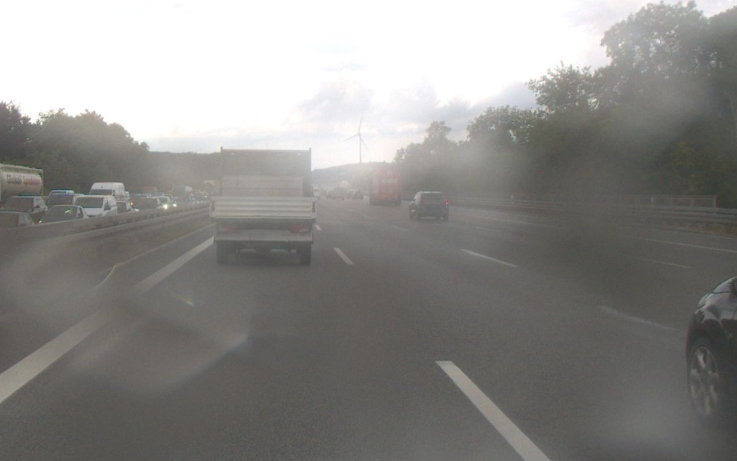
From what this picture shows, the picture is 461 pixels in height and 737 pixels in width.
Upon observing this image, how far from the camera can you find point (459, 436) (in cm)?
617

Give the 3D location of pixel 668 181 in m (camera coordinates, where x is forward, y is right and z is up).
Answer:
(72.42, 21.89, 3.50)

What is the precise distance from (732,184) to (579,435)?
70.0 m

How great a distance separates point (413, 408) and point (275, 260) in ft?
47.5

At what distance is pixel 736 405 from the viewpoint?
278 inches

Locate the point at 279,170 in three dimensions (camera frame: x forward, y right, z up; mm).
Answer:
(19903, -1836, 1171)

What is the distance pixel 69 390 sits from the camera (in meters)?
7.24

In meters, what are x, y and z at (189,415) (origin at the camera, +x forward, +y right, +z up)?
(6.54, -1.21, -1.19)

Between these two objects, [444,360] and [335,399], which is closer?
[335,399]

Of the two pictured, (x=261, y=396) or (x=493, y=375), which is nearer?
(x=261, y=396)

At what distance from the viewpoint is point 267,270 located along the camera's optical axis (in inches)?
711

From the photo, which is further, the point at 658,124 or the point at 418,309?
the point at 658,124

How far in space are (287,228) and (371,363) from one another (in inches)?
361

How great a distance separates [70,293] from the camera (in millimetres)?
13593

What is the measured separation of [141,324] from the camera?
10.8 meters

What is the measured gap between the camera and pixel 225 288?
49.0ft

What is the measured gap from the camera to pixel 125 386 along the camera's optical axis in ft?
24.5

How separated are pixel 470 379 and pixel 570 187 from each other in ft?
215

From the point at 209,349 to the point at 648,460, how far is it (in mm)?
4648

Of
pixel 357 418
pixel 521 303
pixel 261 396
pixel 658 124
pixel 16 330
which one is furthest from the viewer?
pixel 658 124

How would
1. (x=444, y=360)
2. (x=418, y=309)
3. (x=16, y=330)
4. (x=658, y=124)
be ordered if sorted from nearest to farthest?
(x=444, y=360) < (x=16, y=330) < (x=418, y=309) < (x=658, y=124)

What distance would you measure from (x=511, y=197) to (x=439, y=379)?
228ft

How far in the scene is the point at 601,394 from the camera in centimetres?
752
